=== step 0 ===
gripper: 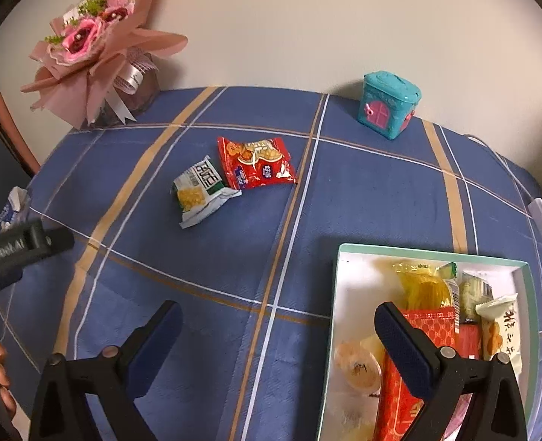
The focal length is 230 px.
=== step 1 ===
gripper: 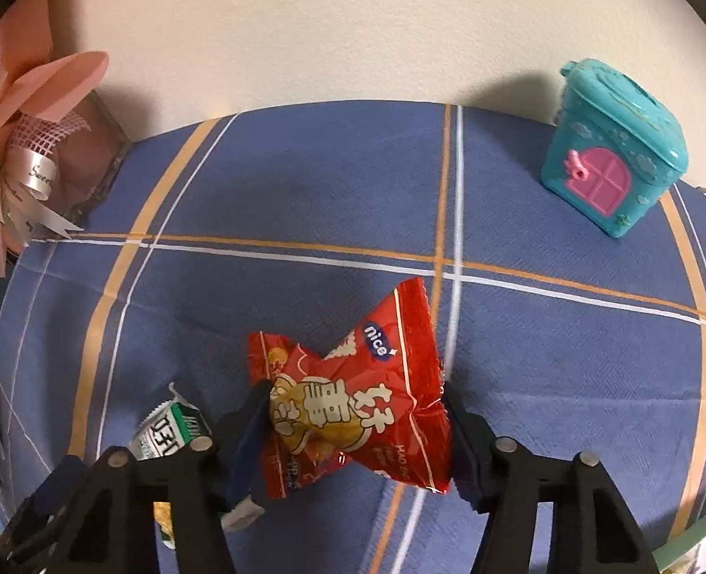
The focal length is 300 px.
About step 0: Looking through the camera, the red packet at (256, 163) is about nine inches away.
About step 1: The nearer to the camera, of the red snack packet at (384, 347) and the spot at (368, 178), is the red snack packet at (384, 347).
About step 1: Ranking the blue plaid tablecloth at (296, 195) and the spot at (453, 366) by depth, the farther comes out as the blue plaid tablecloth at (296, 195).
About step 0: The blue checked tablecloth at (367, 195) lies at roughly ten inches from the camera.
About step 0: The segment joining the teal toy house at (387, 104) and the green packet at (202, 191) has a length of eleven inches.
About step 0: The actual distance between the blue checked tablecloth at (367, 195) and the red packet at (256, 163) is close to five inches.
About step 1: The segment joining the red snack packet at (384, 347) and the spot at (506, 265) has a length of four inches.
